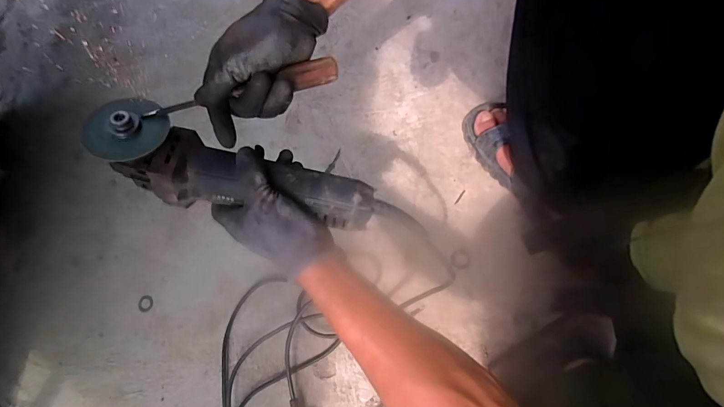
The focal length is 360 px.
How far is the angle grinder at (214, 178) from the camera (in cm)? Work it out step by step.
Edges: (85, 121), (364, 229)
True size ≈ 30.3 cm
Size in the image = sqrt((364 - 85)^2 + (229 - 121)^2) = 299 px
Depth = focal length * true size / size in the image = 360 * 30.3 / 299 = 36.5 cm
